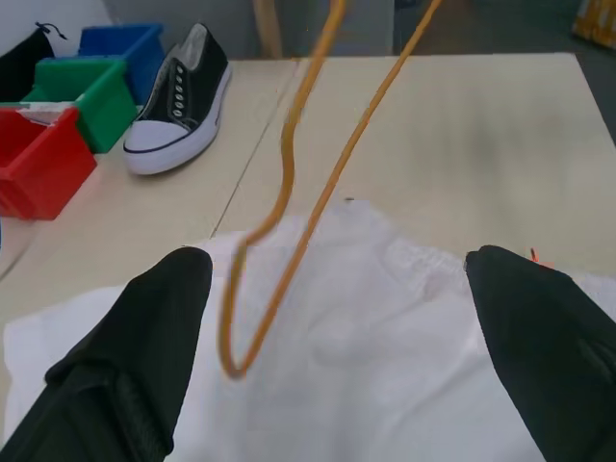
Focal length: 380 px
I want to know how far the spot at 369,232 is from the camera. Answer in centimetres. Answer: around 31.6 cm
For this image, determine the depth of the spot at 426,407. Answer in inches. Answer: around 9.1 in
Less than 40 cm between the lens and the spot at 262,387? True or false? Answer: true
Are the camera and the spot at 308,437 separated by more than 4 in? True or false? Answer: true
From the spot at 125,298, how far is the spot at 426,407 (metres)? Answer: around 0.213 m
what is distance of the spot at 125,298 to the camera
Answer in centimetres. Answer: around 7.3 cm
